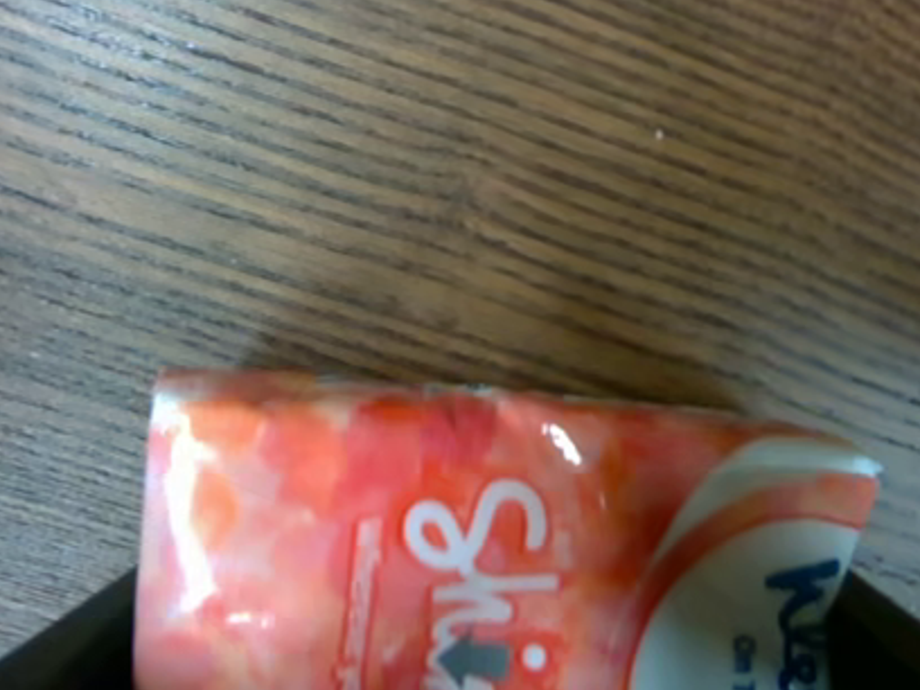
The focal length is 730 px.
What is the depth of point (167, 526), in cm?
6.7
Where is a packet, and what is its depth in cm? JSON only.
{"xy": [429, 546], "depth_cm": 6.8}
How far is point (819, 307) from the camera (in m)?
0.097
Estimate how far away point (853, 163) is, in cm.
9.4
